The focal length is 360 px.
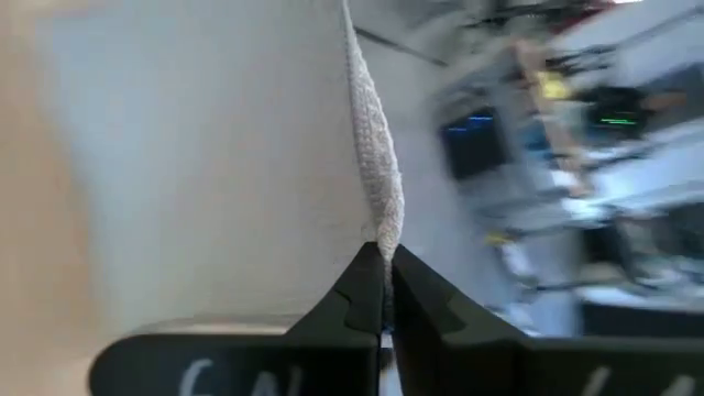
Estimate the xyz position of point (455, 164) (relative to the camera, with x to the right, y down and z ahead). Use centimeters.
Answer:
(84.8, -27.6, 290.7)

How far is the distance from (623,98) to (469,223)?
61.06 inches

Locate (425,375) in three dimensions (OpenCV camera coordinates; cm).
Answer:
(1.6, 3.7, 7.5)

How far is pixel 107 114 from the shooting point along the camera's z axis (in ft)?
1.26

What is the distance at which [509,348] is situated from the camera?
4.2 centimetres

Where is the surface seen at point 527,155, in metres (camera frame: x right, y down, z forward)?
(1.383, -0.336, 2.802)

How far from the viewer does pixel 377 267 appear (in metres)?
0.08

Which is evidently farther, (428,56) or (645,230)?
(428,56)

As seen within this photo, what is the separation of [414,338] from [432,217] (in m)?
2.55

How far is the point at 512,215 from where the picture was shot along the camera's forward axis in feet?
10.00

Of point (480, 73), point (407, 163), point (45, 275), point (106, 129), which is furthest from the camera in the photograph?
point (480, 73)

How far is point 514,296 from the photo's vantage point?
304.9 cm

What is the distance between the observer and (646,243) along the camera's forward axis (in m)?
2.58

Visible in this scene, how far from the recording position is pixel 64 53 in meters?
0.39

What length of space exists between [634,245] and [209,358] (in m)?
3.34

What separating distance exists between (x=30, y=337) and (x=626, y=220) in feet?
11.01

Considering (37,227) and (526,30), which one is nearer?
(37,227)

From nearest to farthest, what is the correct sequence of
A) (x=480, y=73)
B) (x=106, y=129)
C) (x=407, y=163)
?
(x=106, y=129) < (x=407, y=163) < (x=480, y=73)

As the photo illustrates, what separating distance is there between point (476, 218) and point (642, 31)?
190.5 cm

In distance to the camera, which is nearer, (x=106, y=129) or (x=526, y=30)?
(x=106, y=129)

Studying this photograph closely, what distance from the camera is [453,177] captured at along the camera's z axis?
9.556 feet

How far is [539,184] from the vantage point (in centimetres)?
285.9

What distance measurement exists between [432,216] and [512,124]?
99.6 cm
